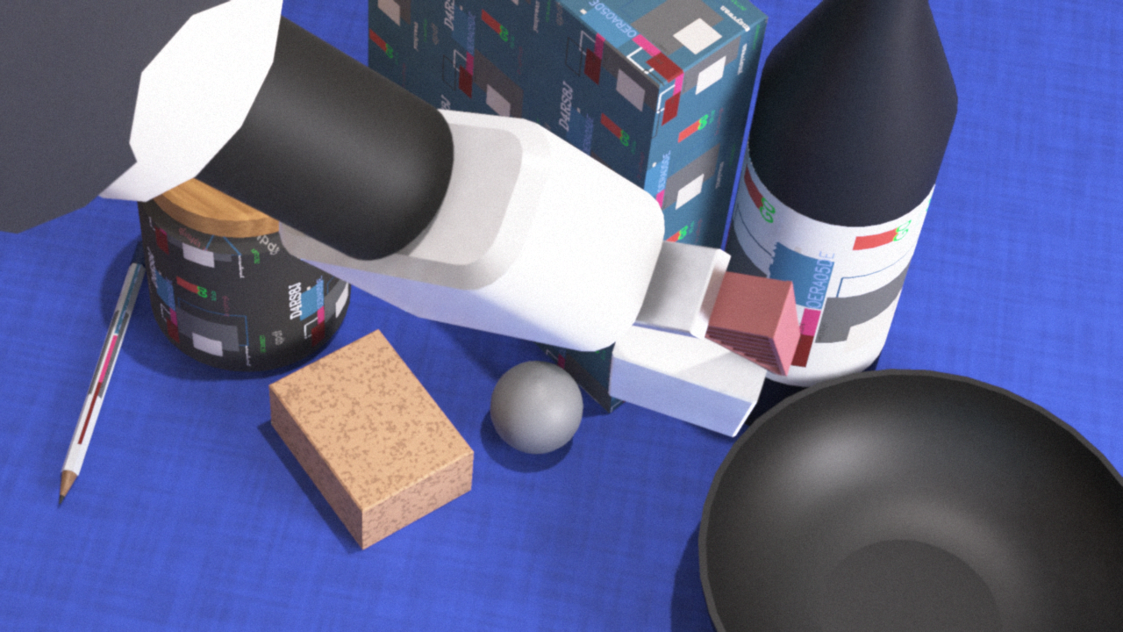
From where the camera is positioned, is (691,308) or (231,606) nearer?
(691,308)

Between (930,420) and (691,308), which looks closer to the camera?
(691,308)

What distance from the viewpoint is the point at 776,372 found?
625mm

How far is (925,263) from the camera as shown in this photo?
3.465 feet

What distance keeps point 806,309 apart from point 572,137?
120 mm

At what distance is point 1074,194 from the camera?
1.087 m

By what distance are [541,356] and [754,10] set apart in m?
0.226

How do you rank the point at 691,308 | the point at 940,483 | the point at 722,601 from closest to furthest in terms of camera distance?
the point at 691,308 < the point at 722,601 < the point at 940,483

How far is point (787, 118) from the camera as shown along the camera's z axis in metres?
0.849

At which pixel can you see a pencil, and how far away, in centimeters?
(103, 371), 98.2 centimeters

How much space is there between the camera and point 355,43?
1113 mm

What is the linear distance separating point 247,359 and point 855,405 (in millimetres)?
262

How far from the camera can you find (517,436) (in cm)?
95.7

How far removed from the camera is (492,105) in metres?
0.924

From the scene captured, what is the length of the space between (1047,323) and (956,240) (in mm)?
60

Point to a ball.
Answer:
[536,407]

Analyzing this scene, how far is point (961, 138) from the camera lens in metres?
1.103

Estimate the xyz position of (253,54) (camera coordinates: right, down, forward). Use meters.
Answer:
(-0.067, -0.057, 0.493)

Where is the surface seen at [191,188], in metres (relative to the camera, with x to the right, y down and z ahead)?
(-0.149, -0.051, 0.913)
